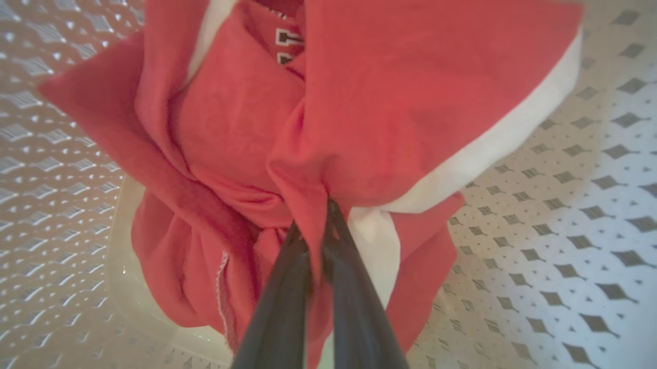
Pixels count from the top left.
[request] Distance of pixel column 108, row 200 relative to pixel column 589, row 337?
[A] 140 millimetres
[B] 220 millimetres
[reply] B
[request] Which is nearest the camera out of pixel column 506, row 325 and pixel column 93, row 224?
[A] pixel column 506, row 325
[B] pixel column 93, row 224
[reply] A
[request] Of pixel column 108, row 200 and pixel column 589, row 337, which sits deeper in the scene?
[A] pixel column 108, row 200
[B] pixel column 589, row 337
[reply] A
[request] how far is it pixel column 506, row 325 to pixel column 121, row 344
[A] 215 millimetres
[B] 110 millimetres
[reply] A
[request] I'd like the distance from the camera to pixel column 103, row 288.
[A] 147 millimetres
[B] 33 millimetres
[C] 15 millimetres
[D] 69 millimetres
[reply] A
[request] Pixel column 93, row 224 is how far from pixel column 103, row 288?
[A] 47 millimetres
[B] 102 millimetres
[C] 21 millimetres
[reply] A
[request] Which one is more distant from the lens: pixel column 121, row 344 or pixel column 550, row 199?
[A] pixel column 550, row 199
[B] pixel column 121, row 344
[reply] B
